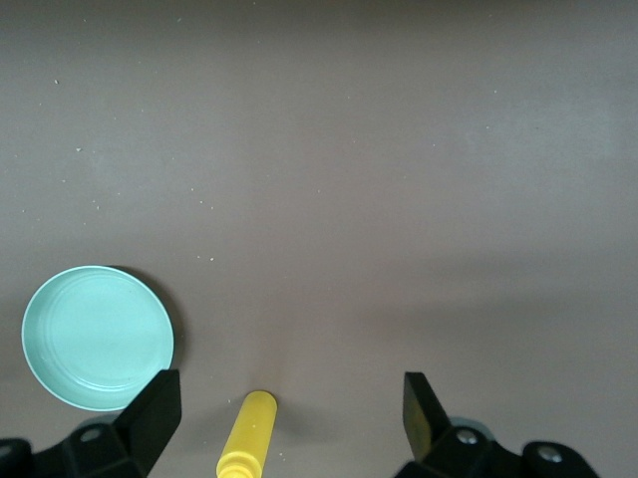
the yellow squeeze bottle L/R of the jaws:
left
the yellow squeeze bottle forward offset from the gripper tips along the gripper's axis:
21.4 cm
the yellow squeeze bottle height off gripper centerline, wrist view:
down 19.5 cm
